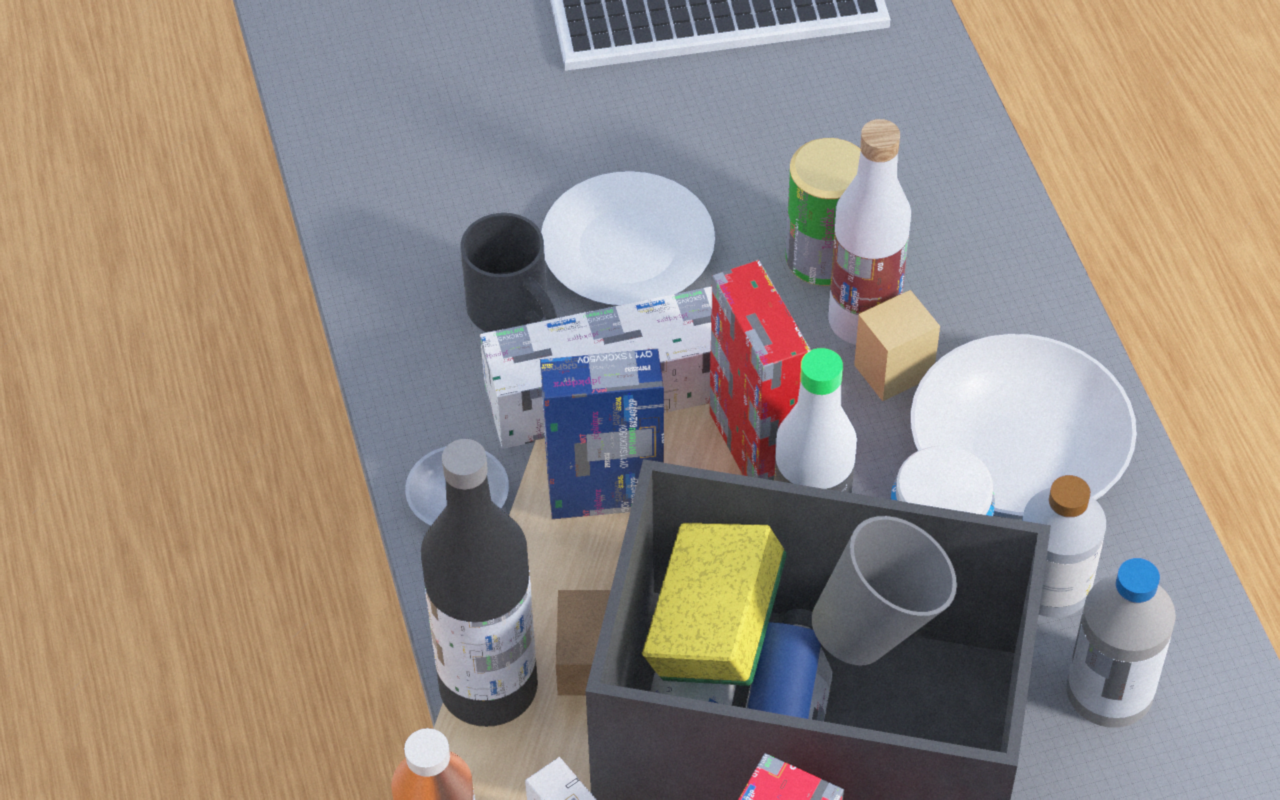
Q: Report the point-to-point distance between the plate at x=627, y=237 and the bottle at x=869, y=233. I need it in m. No need to be exact.
A: 0.3 meters
Q: Report the point-to-point distance between the can at x=816, y=205 and pixel x=1077, y=474. I need it in m. No need to be exact.
A: 0.3 meters
Q: Report the point-to-point distance between pixel x=964, y=605 and pixel x=1109, y=300. I need it in m. No need to be exact.
A: 1.2 meters
Q: Report the point-to-point distance between pixel x=1039, y=793 and pixel x=527, y=237. I need it in m. No need to be exact.
A: 0.6 meters
Q: Report the point-to-point distance between pixel x=619, y=706 and pixel x=1157, y=394. I need it in m. No need to be exact.
A: 1.4 meters
Q: What distance is pixel x=964, y=605 from the camera at in m? No need to be exact.
A: 2.0 meters
